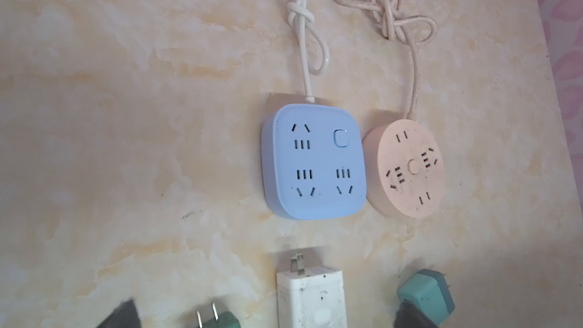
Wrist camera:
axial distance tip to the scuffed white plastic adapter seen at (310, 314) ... 9.1 cm
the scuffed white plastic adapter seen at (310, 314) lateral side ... right
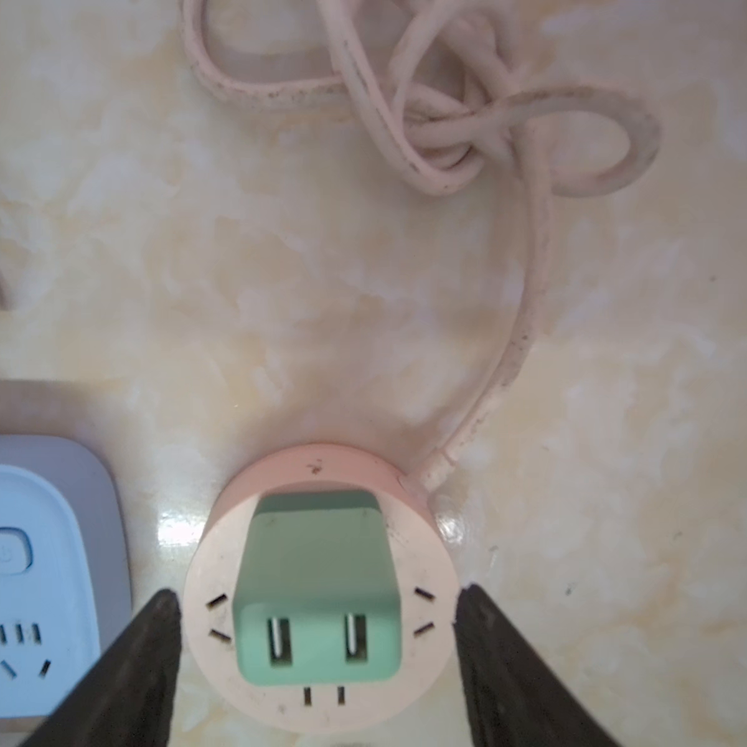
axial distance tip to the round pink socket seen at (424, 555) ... 4.1 cm
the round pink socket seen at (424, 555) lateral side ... right
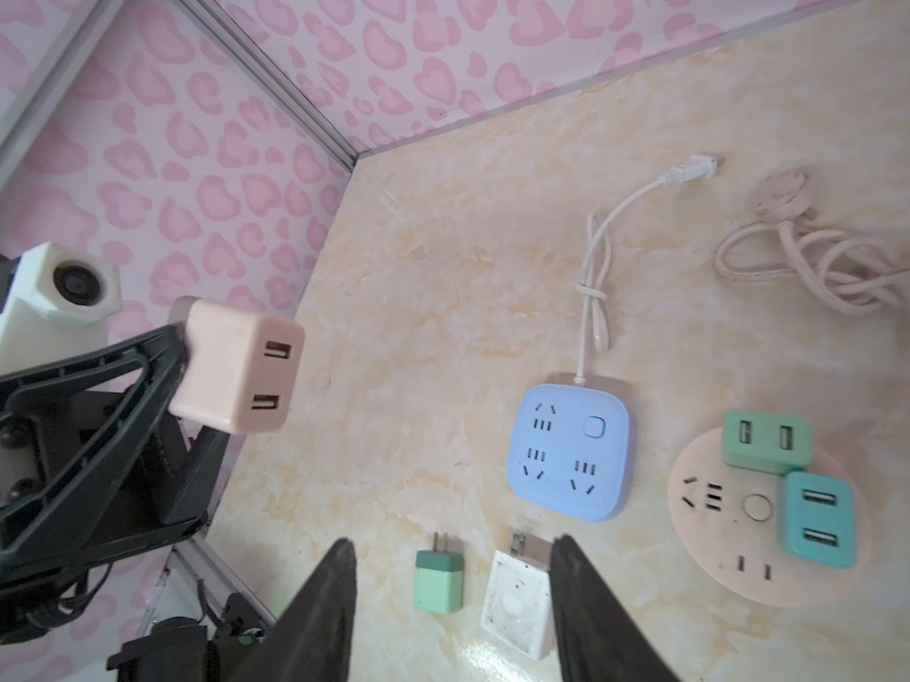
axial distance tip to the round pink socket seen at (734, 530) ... 10.3 cm
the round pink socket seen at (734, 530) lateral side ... right
